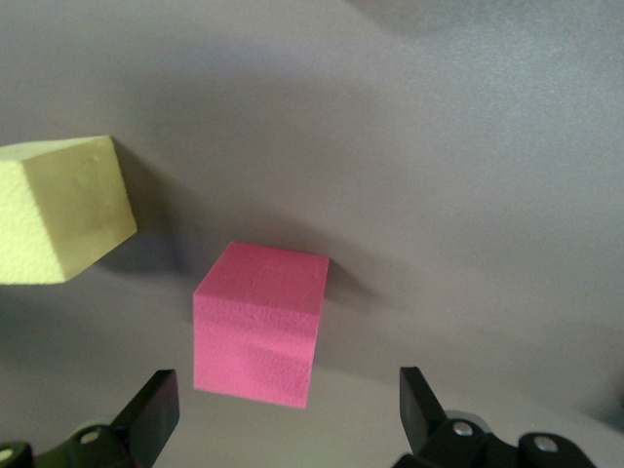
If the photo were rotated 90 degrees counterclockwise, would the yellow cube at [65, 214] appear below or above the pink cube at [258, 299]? below
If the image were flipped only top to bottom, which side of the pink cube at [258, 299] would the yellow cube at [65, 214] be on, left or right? left
